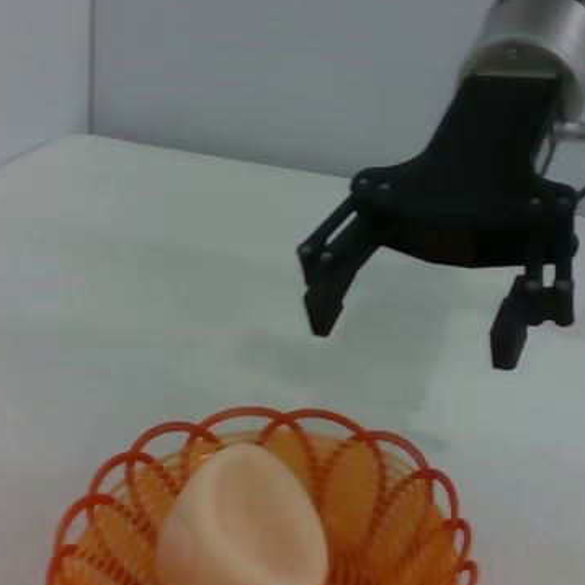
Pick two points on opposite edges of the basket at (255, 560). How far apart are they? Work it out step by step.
Actual size ~ 15.2 cm
Edge pixels: (53, 560), (468, 560)
Size in the image = 468 - 53 = 415 px
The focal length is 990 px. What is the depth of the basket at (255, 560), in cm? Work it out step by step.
Depth = focal length * actual size / size in the image = 990 * 15.2 / 415 = 36.3 cm
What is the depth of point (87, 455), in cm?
49.2
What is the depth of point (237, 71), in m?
0.955
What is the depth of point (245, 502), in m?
0.387
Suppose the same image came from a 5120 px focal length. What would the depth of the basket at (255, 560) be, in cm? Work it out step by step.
Depth = focal length * actual size / size in the image = 5120 * 15.2 / 415 = 187.5 cm
